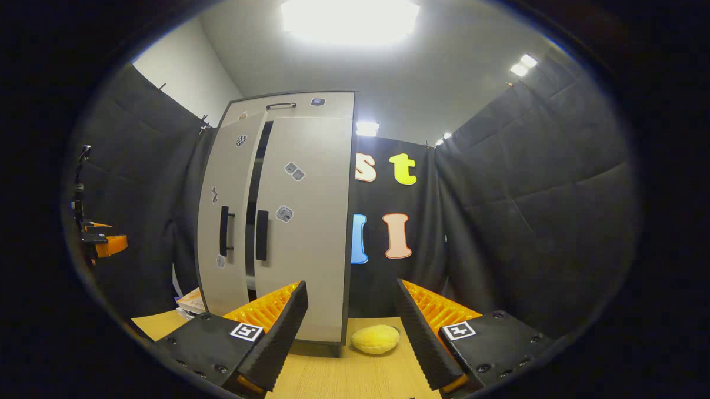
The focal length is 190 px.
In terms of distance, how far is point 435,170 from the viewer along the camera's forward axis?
1221 millimetres

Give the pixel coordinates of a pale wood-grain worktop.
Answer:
(350, 375)

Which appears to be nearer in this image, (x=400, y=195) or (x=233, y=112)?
(x=233, y=112)

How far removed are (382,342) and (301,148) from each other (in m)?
0.778

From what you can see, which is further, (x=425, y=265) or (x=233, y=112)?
(x=425, y=265)

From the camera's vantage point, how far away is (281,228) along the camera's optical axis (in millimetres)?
440

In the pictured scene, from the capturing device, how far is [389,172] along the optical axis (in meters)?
1.162

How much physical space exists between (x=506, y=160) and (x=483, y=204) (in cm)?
26.7

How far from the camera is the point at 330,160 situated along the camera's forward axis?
0.484 m

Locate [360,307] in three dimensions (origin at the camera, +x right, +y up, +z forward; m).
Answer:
(0.038, -0.707, 0.914)

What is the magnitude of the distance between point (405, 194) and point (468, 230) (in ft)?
1.494

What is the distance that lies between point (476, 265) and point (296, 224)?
855mm

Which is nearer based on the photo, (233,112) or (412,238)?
(233,112)

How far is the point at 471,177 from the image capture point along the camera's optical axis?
86.1 centimetres

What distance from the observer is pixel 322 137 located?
1.631 feet

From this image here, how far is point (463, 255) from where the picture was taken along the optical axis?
2.739ft

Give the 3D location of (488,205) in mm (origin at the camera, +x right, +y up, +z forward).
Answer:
(627, -28, 717)

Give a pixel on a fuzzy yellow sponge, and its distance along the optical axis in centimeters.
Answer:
[375,339], 49.1 centimeters

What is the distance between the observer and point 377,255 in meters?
0.983
